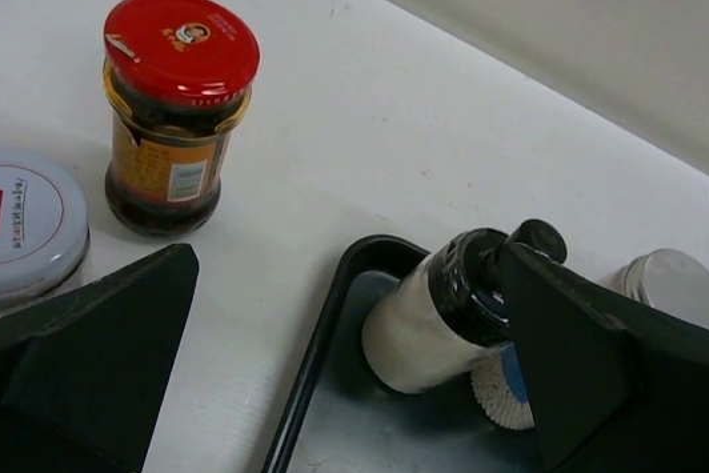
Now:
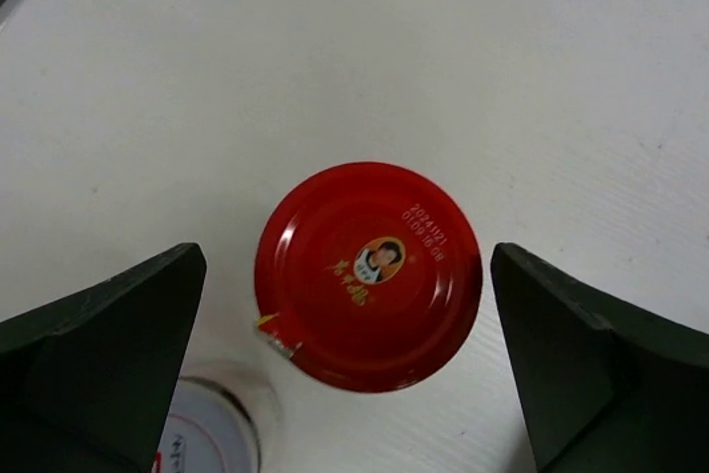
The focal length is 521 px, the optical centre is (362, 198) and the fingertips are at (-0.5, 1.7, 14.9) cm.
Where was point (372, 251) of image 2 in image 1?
[188, 28]
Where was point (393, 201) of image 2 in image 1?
[203, 9]
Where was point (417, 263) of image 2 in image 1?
[217, 38]
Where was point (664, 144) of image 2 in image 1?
[386, 119]
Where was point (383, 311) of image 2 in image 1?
[196, 56]
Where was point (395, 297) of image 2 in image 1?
[202, 52]
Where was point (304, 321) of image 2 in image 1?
[142, 48]
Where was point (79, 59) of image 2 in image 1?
out of view
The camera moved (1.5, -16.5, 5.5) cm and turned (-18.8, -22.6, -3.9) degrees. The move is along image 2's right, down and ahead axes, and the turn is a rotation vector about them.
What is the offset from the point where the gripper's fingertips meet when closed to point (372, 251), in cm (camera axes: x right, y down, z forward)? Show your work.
Match in image 1: (188, 28)
Lens distortion: small
With the camera's turn undone = (188, 28) rotated by (18.8, 22.6, 3.9) degrees = (409, -185)
Parallax in y = -185 - 251 = -436 px
Pixels from centre = -185 - 198 = -383 px
Depth = (focal length * move down - pixels from centre * move ahead) / parallax = (521 * (-16.5) - (-383) * 5.5) / (-436) = (-8596.5 - (-2106.5)) / (-436) = -6490 / (-436) = 14.9 cm
Right of the camera = (x - centre x) * depth / focal length = (372 - 362) * 14.9 / 521 = 0.3 cm
Down from the camera = (y - centre y) * depth / focal length = (251 - 198) * 14.9 / 521 = 1.5 cm
From the fingertips = (right, down, depth) - fingertips = (0.3, 1.5, 14.9) - (-0.5, 1.7, 14.9) = (0.8, -0.2, 0.0) cm
Between the fingers? yes
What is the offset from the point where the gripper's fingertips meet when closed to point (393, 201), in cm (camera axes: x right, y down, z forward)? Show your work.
Match in image 1: (203, 9)
Lens distortion: small
With the camera's turn undone = (203, 9) rotated by (18.8, 22.6, 3.9) degrees = (427, -213)
Parallax in y = -213 - 201 = -414 px
Pixels from centre = -213 - 198 = -411 px
Depth = (focal length * move down - pixels from centre * move ahead) / parallax = (521 * (-16.5) - (-411) * 5.5) / (-414) = (-8596.5 - (-2260.5)) / (-414) = -6336 / (-414) = 15.3 cm
Right of the camera = (x - centre x) * depth / focal length = (393 - 362) * 15.3 / 521 = 0.9 cm
Down from the camera = (y - centre y) * depth / focal length = (201 - 198) * 15.3 / 521 = 0.1 cm
From the fingertips = (right, down, depth) - fingertips = (0.9, 0.1, 15.3) - (-0.5, 1.7, 14.9) = (1.4, -1.6, 0.4) cm
Between the fingers? maybe
